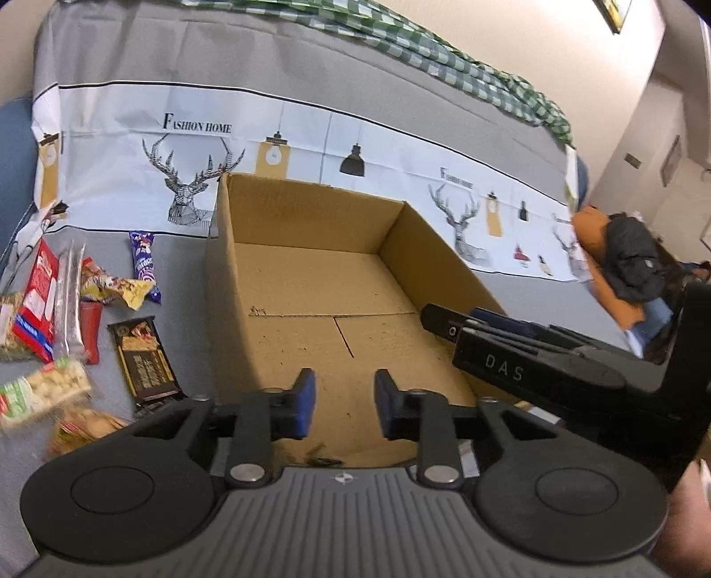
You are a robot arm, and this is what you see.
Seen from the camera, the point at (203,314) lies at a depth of 356 millimeters.
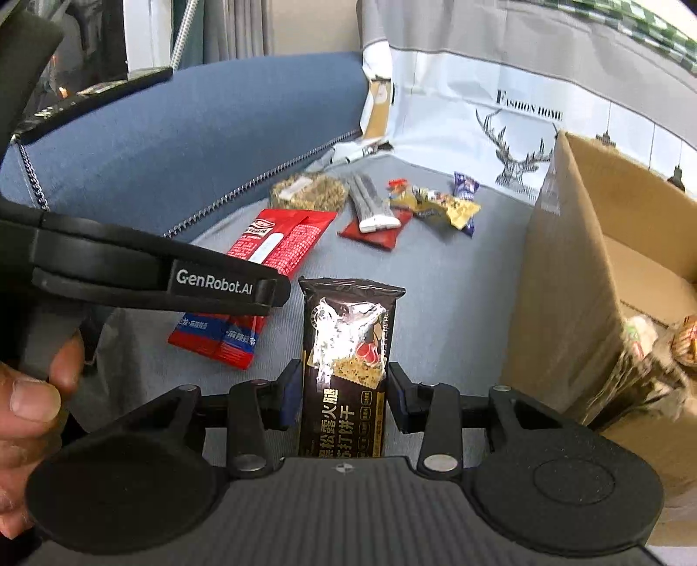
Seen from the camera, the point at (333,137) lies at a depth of 448 millimeters.
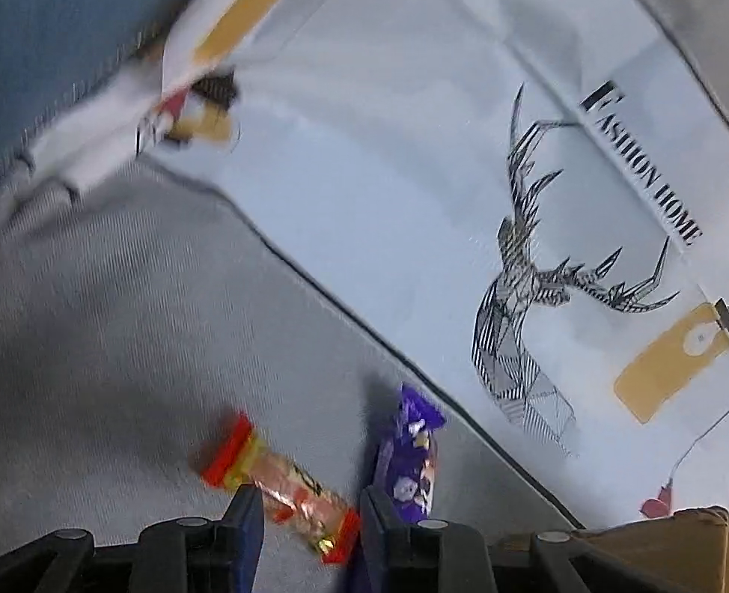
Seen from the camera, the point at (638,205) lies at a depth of 351 millimeters.
